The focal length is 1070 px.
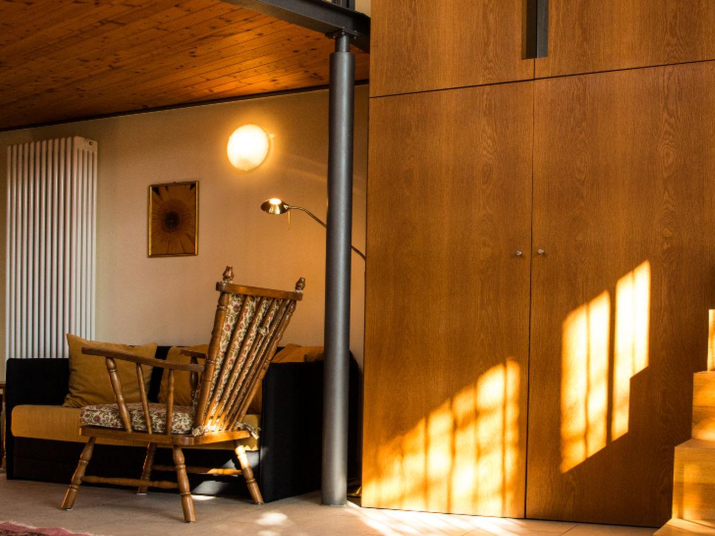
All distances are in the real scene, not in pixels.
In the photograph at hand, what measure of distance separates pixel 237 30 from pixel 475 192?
56.3 inches

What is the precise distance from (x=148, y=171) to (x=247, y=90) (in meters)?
1.01

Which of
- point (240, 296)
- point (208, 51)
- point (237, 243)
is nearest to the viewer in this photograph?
point (240, 296)

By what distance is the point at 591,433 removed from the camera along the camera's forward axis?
14.2 feet

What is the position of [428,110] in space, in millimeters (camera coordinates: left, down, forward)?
(-313, -698, 4731)

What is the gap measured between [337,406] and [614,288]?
1.36 meters

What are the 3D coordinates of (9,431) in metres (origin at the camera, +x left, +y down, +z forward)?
(1.83, 0.86, 5.72)

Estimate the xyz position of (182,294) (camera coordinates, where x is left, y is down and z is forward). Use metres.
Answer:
(1.09, 0.16, 6.69)

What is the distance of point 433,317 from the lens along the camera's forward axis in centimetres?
467

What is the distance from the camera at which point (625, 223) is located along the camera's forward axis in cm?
432

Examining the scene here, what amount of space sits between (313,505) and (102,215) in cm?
302

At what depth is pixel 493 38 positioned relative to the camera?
4590 mm

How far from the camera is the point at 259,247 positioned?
634cm

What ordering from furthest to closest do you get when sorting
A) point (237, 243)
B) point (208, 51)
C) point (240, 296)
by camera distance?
point (237, 243)
point (208, 51)
point (240, 296)

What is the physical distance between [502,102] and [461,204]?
1.55ft

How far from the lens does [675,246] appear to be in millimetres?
4231

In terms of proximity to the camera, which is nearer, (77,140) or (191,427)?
(191,427)

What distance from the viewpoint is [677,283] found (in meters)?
4.22

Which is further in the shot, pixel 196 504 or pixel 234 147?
pixel 234 147

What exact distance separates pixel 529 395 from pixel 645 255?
744 millimetres

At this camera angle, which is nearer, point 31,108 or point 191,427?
point 191,427

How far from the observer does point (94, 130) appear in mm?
7186

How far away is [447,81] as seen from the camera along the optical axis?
4684mm
